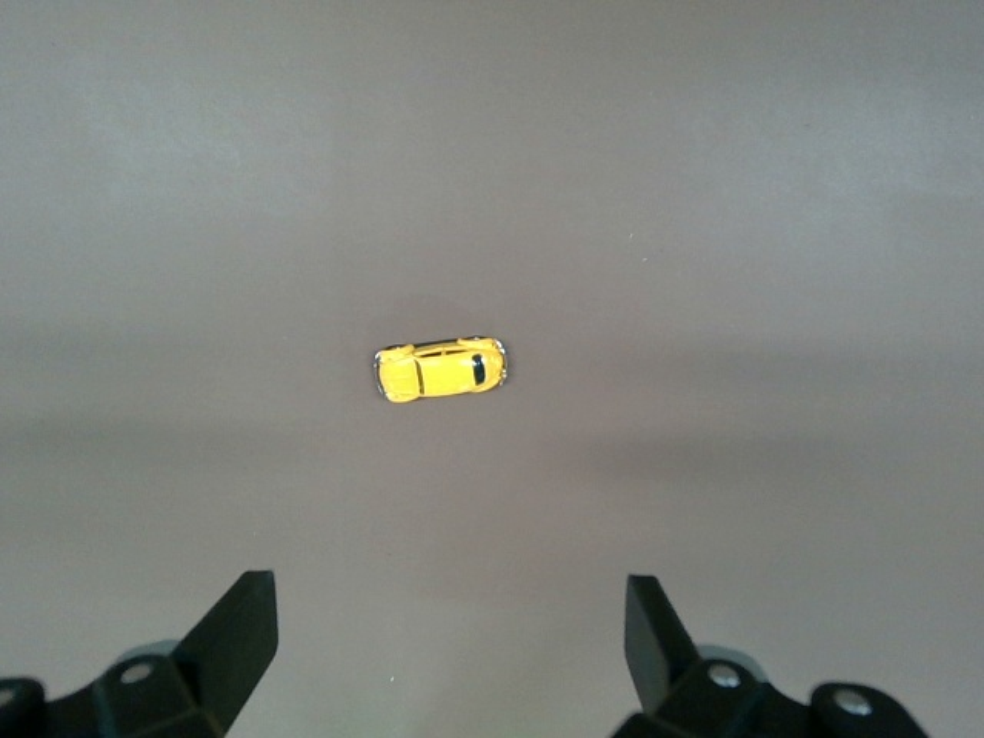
(1) Which ways, and how much each, should the gripper shift so its fingertips land on the yellow beetle car (cm)?
Solution: left by 1.9 cm, up by 2.7 cm and forward by 33.1 cm
